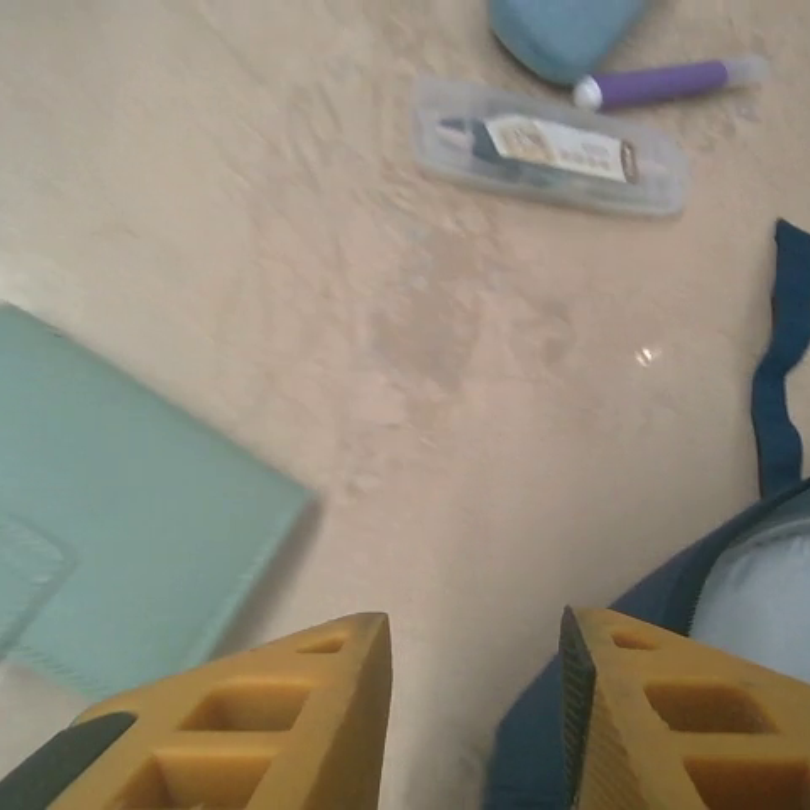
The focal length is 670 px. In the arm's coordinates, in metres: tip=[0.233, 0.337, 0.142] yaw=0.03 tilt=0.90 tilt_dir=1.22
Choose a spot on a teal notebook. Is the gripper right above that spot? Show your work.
Teal notebook: pixel (113, 530)
Going straight down, the gripper lands at: (306, 639)
Error right in the picture ≈ -0.057 m
Error up in the picture ≈ 0.027 m
Picture right, in the arm's axes = (cos(yaw), sin(yaw)) = (cos(0.03), sin(0.03)) = (1.000, 0.030)
Picture up, in the arm's axes = (-sin(yaw), cos(yaw)) = (-0.030, 1.000)
Move = error right * picture right + error up * picture up = -0.057 * (1.000, 0.030) + 0.027 * (-0.030, 1.000) = (-0.058, 0.025) m
Target = tip + move = (0.233, 0.337) + (-0.058, 0.025) = (0.175, 0.362) m
Length of the move = sqrt((-0.058)^2 + 0.025^2) = 0.063 m
Lined up (within 0.02 m)? 0.063 >= 0.02, so no
